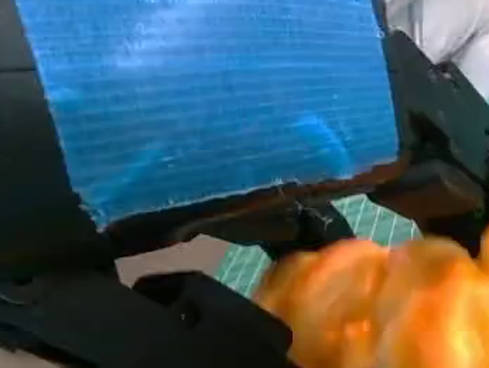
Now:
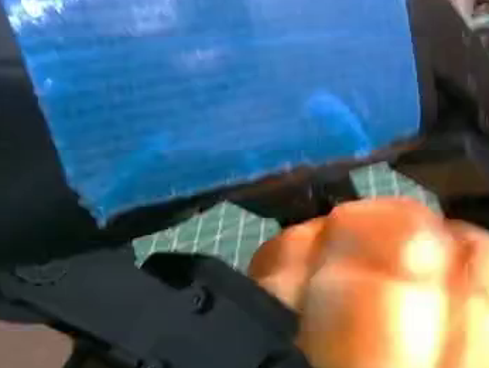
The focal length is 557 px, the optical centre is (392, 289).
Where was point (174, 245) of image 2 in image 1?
out of view
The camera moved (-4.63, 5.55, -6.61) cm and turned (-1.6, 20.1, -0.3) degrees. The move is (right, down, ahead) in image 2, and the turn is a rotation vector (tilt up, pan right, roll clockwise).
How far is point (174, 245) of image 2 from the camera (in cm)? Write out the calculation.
Same point in image 1: out of view, so can't triangulate
Depth ~ 23.7 cm
